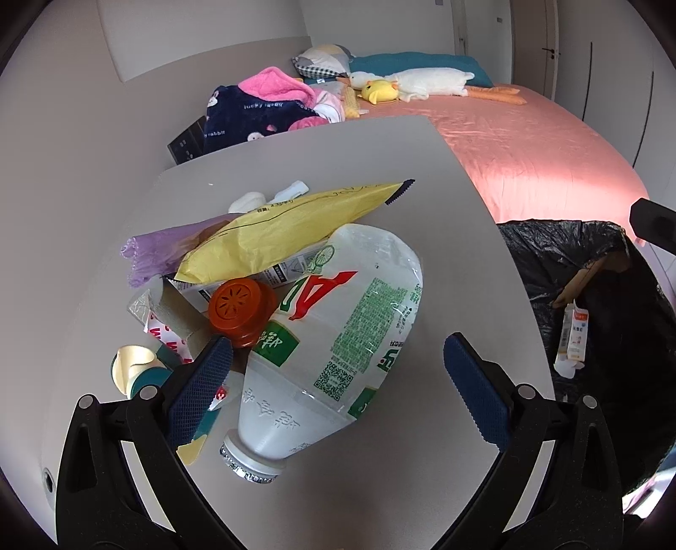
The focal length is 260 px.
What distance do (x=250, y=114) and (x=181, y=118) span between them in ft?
0.57

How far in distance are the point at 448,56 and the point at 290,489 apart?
2.19m

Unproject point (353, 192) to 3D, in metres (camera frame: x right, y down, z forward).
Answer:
(0.008, -0.045, 0.147)

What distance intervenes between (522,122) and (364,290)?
1.41m

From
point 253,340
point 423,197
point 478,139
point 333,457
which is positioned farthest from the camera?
point 478,139

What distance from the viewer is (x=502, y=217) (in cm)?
77.9

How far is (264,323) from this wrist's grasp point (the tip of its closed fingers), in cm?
4.1

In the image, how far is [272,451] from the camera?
0.09 metres

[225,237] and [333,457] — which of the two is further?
[225,237]

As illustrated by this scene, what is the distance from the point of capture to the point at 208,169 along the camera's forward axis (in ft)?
1.12

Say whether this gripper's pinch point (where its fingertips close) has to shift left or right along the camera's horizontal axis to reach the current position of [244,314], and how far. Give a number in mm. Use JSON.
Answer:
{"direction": "left", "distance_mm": 50}

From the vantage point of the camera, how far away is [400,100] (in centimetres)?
117.2

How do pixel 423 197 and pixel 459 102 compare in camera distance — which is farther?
pixel 459 102

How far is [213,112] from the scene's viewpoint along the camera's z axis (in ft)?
1.48

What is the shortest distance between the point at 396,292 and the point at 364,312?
0.82 inches

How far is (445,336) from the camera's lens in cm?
13.7

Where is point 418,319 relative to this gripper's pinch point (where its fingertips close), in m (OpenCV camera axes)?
(0.046, -0.006, 0.016)

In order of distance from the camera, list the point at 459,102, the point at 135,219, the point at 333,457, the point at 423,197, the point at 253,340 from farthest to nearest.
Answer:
the point at 459,102
the point at 135,219
the point at 423,197
the point at 253,340
the point at 333,457

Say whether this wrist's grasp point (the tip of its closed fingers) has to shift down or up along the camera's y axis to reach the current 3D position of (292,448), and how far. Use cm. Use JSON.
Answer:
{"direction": "down", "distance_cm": 4.0}

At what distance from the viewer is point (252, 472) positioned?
0.08 metres

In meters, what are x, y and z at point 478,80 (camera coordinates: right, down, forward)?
(0.911, -1.244, 1.192)

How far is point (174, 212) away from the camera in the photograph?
282mm

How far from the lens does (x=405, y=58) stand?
131.4cm

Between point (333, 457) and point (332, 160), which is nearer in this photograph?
point (333, 457)

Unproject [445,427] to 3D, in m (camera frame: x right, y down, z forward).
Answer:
(0.053, 0.078, 0.106)

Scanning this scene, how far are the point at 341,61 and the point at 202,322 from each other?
1.90m

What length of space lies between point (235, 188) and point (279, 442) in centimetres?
27.2
